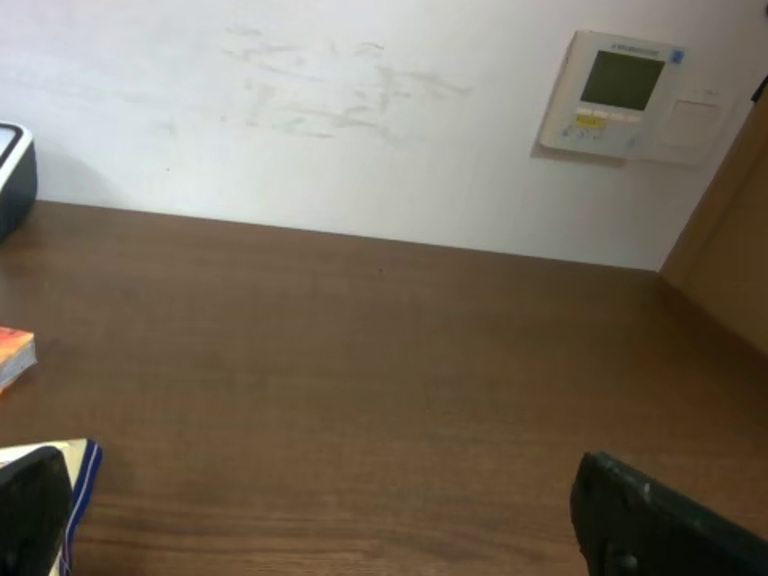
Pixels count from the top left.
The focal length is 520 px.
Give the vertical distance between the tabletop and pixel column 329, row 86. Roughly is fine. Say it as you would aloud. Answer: Seven inches
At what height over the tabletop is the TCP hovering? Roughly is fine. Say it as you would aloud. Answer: Seven inches
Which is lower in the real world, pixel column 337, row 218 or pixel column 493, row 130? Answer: Pixel column 337, row 218
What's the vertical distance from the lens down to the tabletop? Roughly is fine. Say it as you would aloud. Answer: Ten inches
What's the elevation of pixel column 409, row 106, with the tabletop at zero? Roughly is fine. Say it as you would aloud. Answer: Six inches
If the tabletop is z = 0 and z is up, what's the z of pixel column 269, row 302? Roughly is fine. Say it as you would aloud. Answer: Zero inches
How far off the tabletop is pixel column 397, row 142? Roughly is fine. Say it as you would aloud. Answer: Five inches
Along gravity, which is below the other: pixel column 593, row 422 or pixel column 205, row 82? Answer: Pixel column 593, row 422
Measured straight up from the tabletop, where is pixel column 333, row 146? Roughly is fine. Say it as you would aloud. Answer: Four inches
